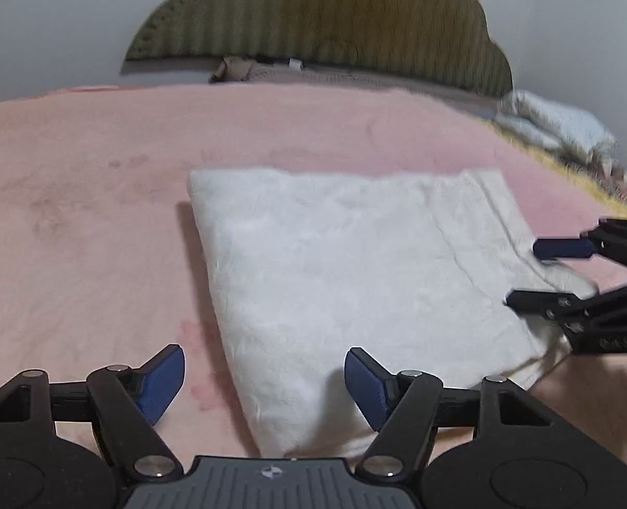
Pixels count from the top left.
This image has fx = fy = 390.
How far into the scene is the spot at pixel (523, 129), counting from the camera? That's 1.002 metres.
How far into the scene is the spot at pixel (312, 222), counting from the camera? That's 0.257 metres.
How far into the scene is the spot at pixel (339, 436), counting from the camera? That's 0.142 metres.
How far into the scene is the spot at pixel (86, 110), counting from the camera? That's 0.505 metres.
